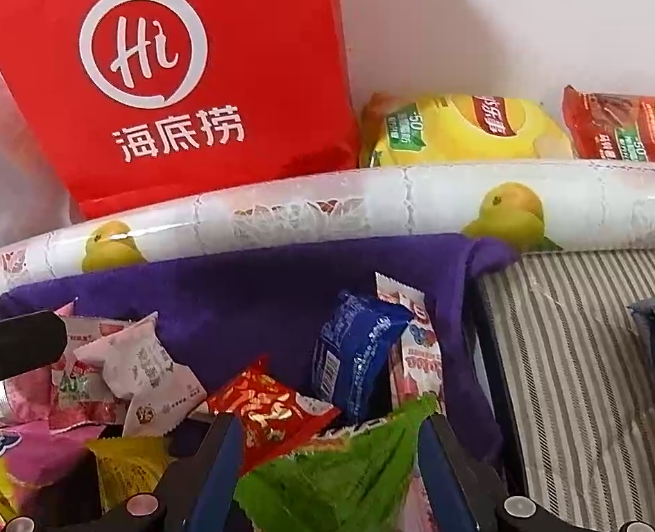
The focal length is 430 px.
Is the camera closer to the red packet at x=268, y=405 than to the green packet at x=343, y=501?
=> no
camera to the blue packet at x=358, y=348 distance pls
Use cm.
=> Roughly 18.3 centimetres.
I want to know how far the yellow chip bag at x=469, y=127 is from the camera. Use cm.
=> Somewhere near 29.2 centimetres.
